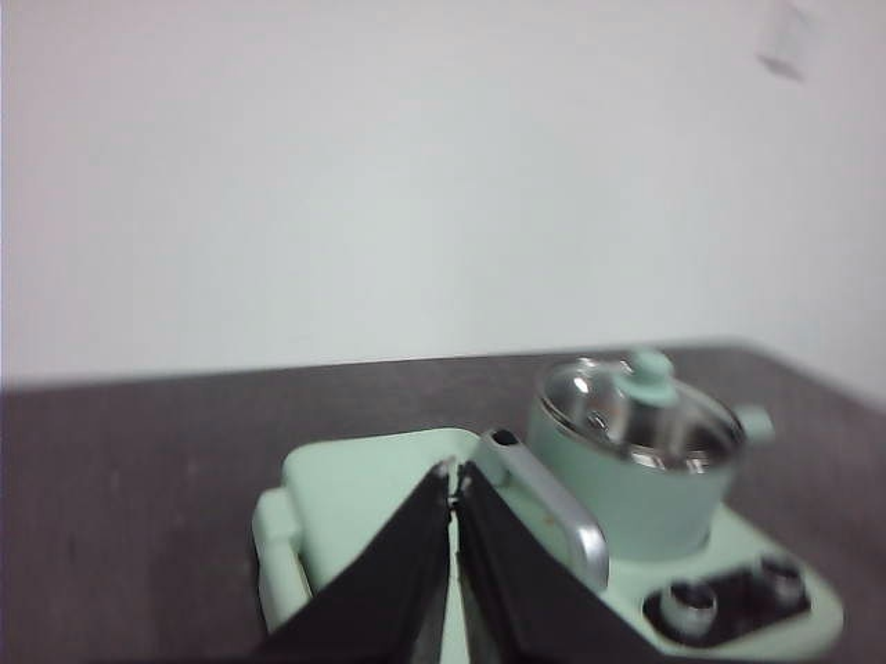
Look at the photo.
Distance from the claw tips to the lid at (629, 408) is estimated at 377 millimeters.
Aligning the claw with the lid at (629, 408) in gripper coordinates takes 132 millimeters to the right and 149 millimeters down.
